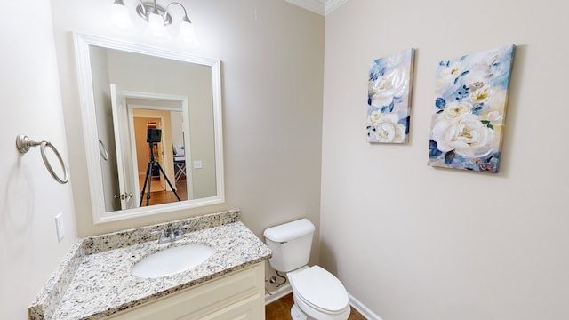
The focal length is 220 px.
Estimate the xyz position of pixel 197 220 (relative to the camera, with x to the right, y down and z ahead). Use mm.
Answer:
(-561, 388, 1409)

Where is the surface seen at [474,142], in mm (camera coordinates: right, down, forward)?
(898, -82, 1030)

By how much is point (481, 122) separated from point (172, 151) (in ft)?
5.45

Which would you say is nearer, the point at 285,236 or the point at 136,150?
the point at 136,150

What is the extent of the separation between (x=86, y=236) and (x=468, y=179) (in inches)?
78.0

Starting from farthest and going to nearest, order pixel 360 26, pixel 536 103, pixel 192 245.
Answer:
pixel 360 26, pixel 192 245, pixel 536 103

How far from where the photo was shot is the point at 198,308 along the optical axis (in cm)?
100

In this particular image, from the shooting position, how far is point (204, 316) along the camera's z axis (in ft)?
3.34

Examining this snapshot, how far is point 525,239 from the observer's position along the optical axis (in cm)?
94

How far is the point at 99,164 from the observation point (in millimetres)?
1154

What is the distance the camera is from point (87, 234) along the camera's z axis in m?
1.14

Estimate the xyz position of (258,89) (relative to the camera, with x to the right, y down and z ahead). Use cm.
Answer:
(-19, -51, 158)

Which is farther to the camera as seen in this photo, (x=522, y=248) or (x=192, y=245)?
(x=192, y=245)

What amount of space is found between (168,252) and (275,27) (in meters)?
1.66

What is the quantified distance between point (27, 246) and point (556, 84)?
199 cm

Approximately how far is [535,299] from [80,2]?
2.46 m

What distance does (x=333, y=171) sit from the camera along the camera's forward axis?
1871 millimetres

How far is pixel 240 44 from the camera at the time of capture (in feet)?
4.86

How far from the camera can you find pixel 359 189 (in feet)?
5.43

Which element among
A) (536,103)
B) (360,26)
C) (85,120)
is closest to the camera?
(536,103)

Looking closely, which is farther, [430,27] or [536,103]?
[430,27]

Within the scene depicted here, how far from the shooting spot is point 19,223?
2.28 feet

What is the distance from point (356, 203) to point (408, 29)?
1186 millimetres
